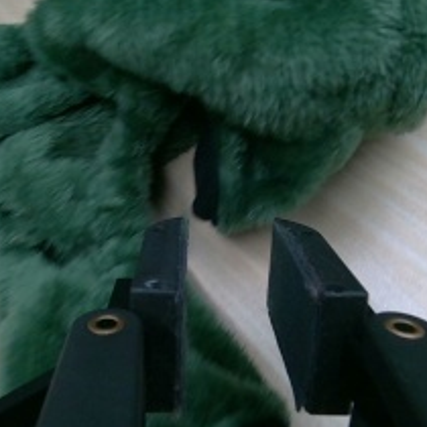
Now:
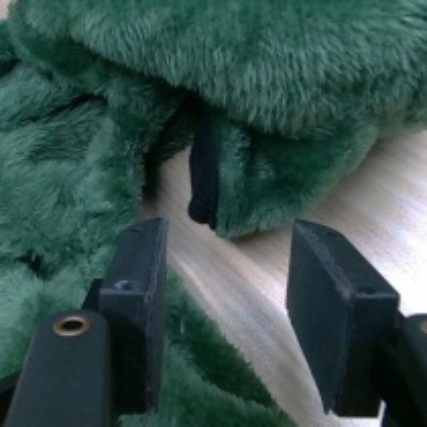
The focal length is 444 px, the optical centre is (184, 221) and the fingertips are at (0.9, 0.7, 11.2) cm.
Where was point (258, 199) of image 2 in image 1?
[254, 198]
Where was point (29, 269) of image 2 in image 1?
[44, 256]
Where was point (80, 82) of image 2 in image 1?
[92, 86]
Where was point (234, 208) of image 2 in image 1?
[234, 206]
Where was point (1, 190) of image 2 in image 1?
[21, 183]
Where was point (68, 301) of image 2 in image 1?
[80, 288]
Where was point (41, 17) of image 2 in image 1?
[59, 30]
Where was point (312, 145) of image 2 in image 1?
[302, 146]
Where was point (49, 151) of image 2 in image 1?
[63, 149]
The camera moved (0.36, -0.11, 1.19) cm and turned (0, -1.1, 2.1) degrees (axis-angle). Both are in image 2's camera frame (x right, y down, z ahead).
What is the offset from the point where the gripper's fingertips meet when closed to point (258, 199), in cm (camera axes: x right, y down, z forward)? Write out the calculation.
Same point in image 1: (254, 198)
Lens distortion: small
Without the rotation = (254, 198) rotated by (0, 1.1, -2.1) degrees = (262, 195)
Parallax in x = 262 - 258 = 4 px, too small to triangulate
Depth ≈ 12.7 cm
Right of the camera = (x - centre x) * depth / focal length = (258 - 184) * 12.7 / 444 = 2.1 cm
Down from the camera = (y - centre y) * depth / focal length = (199 - 221) * 12.7 / 444 = -0.6 cm
From the fingertips = (right, down, depth) - fingertips = (2.1, -0.6, 12.7) - (0.9, 0.7, 11.2) = (1.2, -1.3, 1.5) cm
Would closing now pinch that exact spot? no
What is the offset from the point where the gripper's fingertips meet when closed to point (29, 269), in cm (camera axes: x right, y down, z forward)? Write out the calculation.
Same point in image 1: (44, 256)
Lens distortion: small
Without the rotation = (44, 256) rotated by (0, 1.1, -2.1) degrees = (55, 261)
Parallax in x = 55 - 29 = 26 px
Pixels from centre = 55 - 184 = -129 px
Depth = (focal length * move right - pixels from centre * move ahead) / parallax = (444 * 0.36 - (-129) * 1.19) / 26 = (159.84 - (-153.51)) / 26 = 313.35 / 26 = 12.1 cm
Right of the camera = (x - centre x) * depth / focal length = (29 - 184) * 12.1 / 444 = -4.2 cm
Down from the camera = (y - centre y) * depth / focal length = (269 - 221) * 12.1 / 444 = 1.3 cm
From the fingertips = (right, down, depth) - fingertips = (-4.2, 1.3, 12.1) - (0.9, 0.7, 11.2) = (-5.1, 0.6, 0.9) cm
Would closing now pinch that exact spot? no
